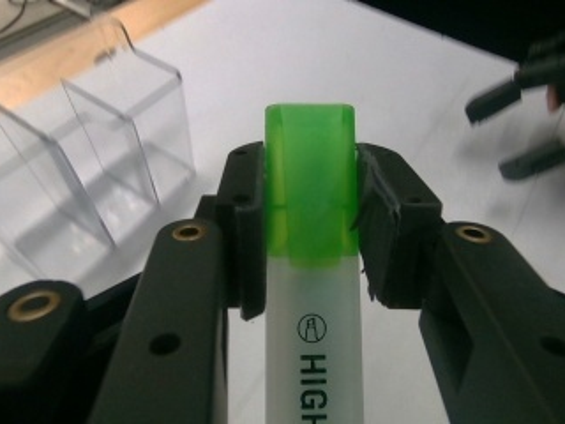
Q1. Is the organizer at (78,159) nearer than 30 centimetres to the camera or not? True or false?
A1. True

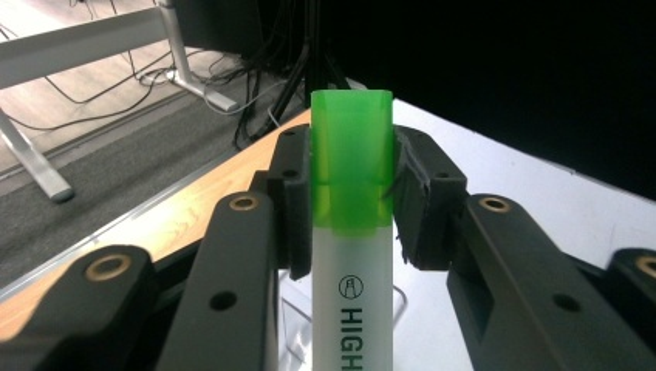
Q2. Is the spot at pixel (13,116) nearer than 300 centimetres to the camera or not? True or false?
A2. True

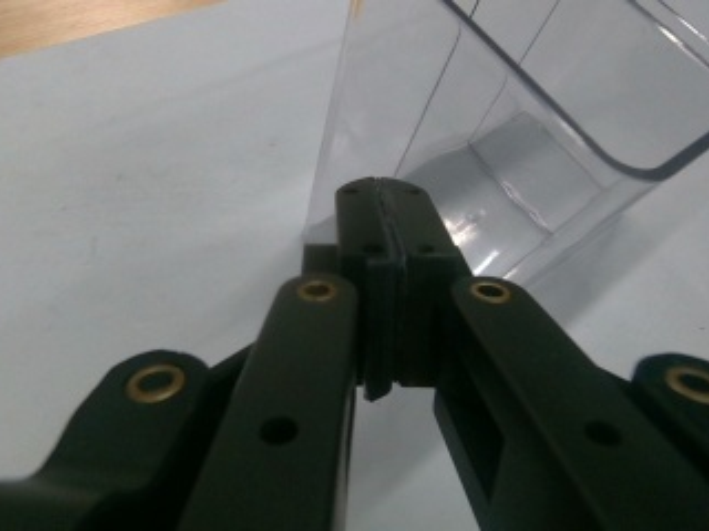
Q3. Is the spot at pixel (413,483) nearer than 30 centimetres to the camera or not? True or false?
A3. True

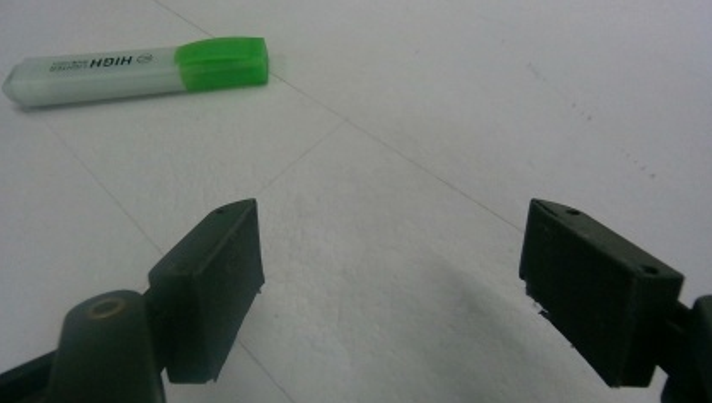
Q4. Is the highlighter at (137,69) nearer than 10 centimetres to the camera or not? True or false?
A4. False

